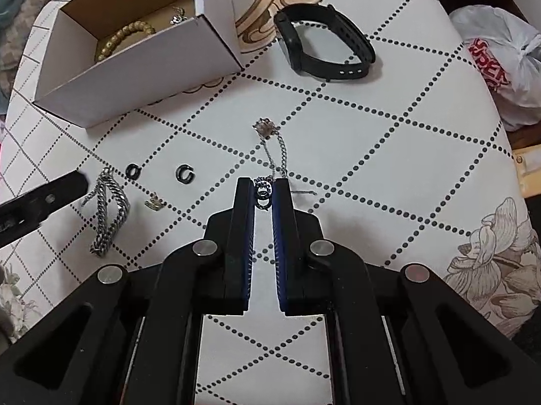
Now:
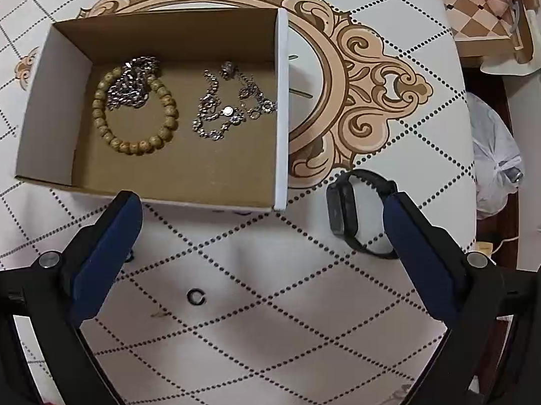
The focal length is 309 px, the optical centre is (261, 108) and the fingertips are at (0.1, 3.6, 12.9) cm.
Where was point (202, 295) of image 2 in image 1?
[190, 171]
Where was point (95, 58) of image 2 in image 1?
[99, 35]
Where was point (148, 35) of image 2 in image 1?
out of view
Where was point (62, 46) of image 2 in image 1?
[69, 23]
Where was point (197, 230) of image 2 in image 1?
[179, 113]
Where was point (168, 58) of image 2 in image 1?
[148, 12]
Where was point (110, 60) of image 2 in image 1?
[109, 33]
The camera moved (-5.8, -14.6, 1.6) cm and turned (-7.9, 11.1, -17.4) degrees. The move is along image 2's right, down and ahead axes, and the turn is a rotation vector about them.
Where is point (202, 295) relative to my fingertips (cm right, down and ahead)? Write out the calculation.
Match in image 1: (190, 171)
Lens distortion: too large to triangulate
Depth ≈ 19.5 cm
Right of the camera ≈ -4.4 cm
Down from the camera ≈ 13.8 cm
Offset = (right, down, depth) − fingertips = (-4.4, 13.8, 19.5) − (0.1, 3.6, 12.9) = (-4.5, 10.2, 6.6) cm
Between the fingers? no
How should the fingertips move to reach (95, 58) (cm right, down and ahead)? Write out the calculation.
Match in image 1: (99, 35)
Lens distortion: too large to triangulate
Depth ≈ 24.3 cm
Right of the camera ≈ -14.7 cm
Down from the camera ≈ -4.5 cm
Offset = (right, down, depth) − fingertips = (-14.7, -4.5, 24.3) − (0.1, 3.6, 12.9) = (-14.8, -8.1, 11.4) cm
Between the fingers? no
